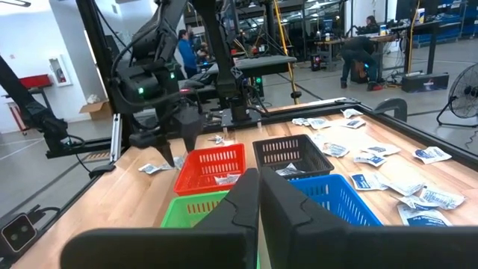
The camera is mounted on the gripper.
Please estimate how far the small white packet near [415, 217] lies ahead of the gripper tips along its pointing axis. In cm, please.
That'd be 15.9 cm.
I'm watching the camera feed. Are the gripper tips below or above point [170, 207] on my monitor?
The gripper tips appear above point [170, 207] in the photo.
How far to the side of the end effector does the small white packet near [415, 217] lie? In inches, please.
My estimate is 8.6 in to the right.
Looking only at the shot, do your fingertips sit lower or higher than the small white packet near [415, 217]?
The fingertips are higher in the shot.
